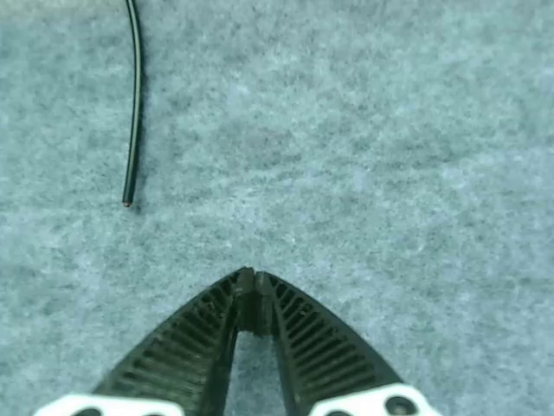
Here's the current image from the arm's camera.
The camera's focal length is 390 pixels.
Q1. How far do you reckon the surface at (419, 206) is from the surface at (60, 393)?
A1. 0.132 m

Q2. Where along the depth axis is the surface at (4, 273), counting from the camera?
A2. 0.134 m

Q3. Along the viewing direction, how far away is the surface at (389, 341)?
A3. 0.123 m

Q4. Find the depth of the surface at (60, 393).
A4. 0.128 m

